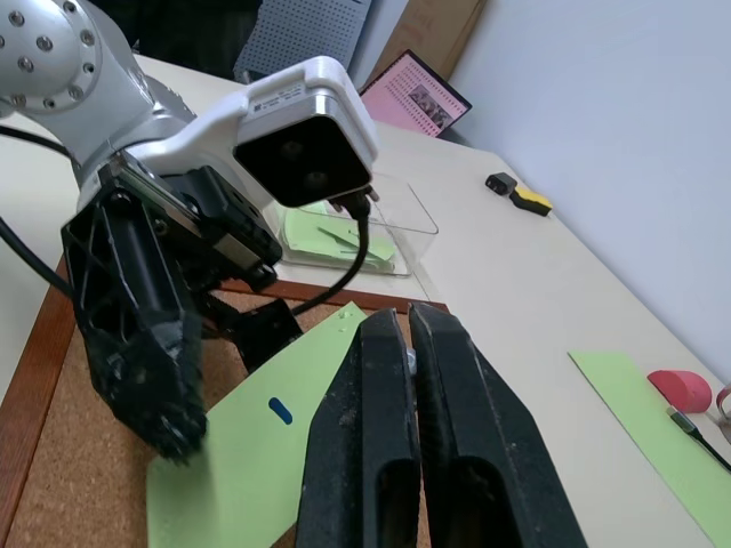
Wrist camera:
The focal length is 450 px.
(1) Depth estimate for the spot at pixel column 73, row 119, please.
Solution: 18.8 centimetres.
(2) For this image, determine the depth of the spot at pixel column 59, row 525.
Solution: 17.3 centimetres.
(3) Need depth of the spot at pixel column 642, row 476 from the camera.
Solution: 35.6 centimetres.
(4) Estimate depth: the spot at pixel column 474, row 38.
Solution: 99.0 centimetres.
